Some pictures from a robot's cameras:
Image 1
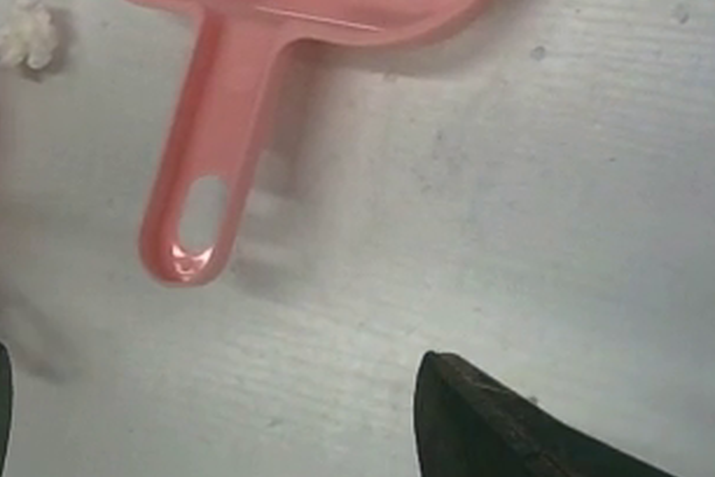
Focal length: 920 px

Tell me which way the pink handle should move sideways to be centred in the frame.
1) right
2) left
1
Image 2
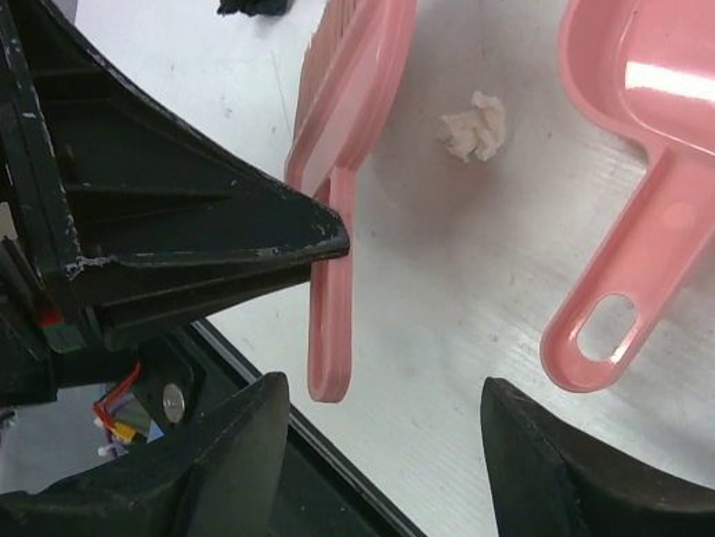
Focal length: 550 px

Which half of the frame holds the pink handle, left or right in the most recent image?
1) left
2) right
2
